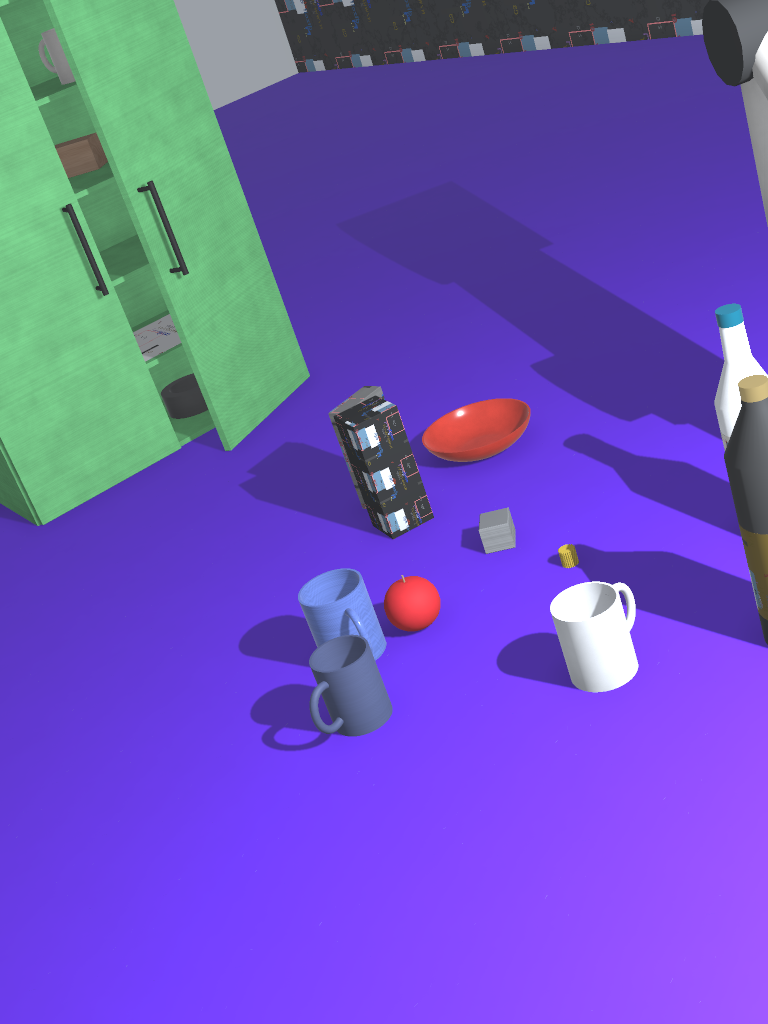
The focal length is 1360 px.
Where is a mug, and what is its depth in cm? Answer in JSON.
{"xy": [342, 611], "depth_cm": 168.8}
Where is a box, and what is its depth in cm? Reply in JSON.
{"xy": [384, 466], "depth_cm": 196.3}
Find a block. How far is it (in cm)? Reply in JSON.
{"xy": [497, 530], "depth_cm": 186.1}
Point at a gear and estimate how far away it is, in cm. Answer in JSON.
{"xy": [568, 556], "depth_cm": 177.4}
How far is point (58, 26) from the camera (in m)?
2.171
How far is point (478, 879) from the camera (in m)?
1.328
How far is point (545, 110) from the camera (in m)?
4.156
